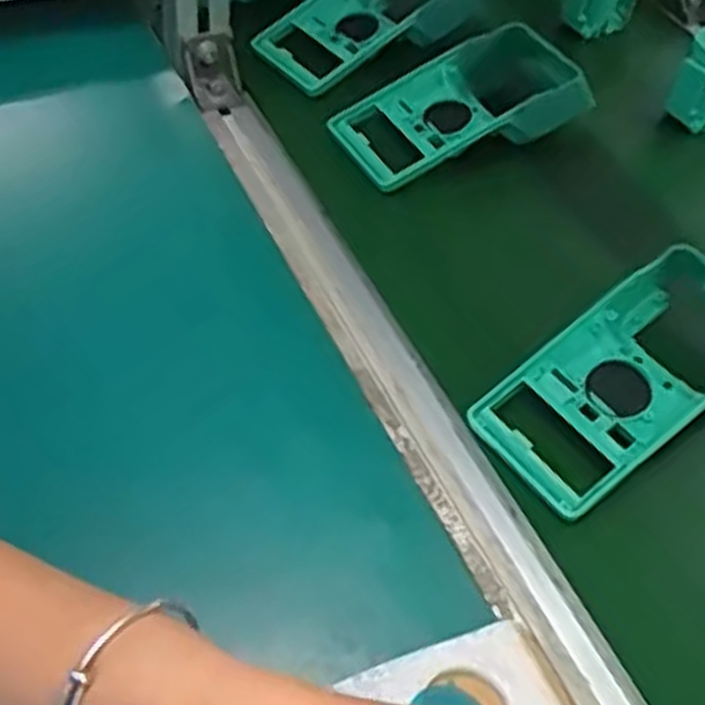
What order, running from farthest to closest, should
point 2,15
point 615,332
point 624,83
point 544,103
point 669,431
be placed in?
point 624,83, point 2,15, point 544,103, point 615,332, point 669,431

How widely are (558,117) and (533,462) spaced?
0.309m

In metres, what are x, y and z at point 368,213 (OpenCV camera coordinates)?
(0.012, -0.101, 0.672)

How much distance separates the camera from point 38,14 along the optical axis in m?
0.750

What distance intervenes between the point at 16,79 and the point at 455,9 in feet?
1.190

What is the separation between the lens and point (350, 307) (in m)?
0.586

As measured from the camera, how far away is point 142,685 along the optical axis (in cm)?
26.0

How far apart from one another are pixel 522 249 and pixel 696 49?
0.647ft

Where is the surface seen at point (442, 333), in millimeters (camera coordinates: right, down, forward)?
(76, -16, 786)

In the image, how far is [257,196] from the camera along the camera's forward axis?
63.3cm

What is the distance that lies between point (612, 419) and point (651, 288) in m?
0.096

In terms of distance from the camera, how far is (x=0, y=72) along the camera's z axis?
29.16 inches

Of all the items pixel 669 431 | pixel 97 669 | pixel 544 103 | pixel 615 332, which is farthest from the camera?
pixel 544 103

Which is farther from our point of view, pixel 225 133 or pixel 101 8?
pixel 101 8

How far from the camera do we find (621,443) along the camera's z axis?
51.0 cm

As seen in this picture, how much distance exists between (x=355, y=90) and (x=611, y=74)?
0.260 meters

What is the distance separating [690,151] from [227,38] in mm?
385

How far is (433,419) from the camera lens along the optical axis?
0.523 m

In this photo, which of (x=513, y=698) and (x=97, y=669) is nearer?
(x=97, y=669)

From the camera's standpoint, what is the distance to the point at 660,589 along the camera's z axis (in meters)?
0.512

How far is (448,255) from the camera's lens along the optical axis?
2.426 feet

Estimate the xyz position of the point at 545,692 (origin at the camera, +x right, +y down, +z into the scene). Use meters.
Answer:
(0.078, 0.138, 0.388)
